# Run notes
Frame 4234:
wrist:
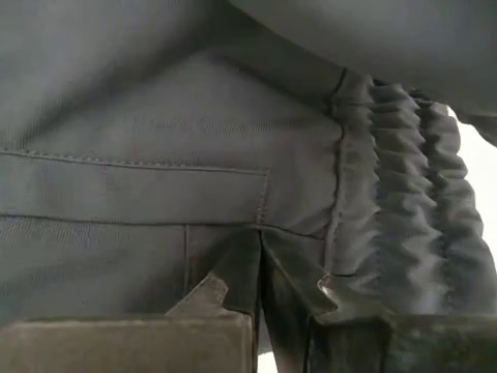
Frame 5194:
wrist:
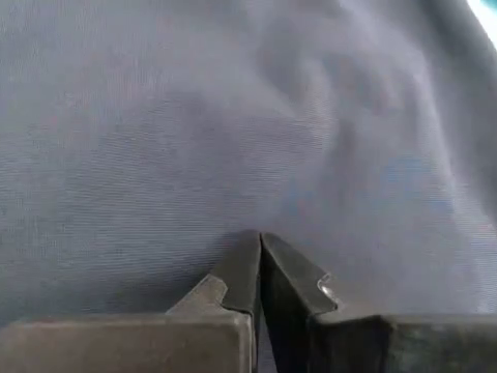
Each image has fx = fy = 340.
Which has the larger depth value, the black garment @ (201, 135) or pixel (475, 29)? Pixel (475, 29)
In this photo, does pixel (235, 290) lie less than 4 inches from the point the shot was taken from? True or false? True
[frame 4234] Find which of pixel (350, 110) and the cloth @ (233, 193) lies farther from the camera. Pixel (350, 110)
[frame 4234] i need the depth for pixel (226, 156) 4.4 inches
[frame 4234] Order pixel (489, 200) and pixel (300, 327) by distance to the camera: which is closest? Pixel (300, 327)
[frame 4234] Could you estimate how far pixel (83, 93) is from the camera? 3.9 inches
